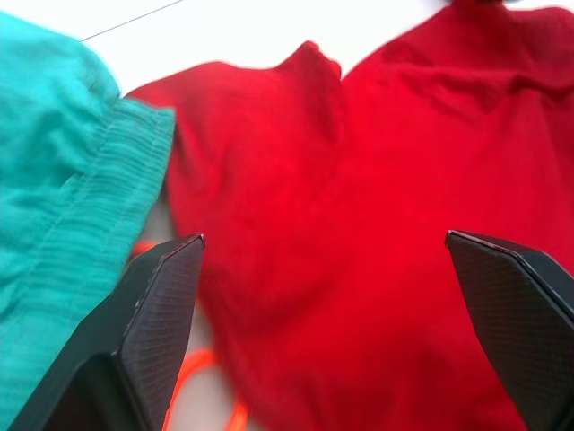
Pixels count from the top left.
* **more distant: the point at (519,185) or the point at (543,402):** point at (519,185)
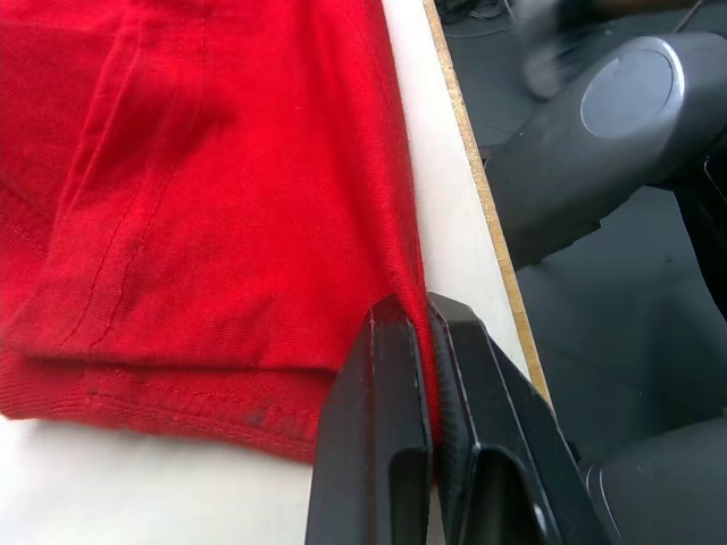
* **more distant: the point at (373,360) or the point at (318,301):** point at (318,301)
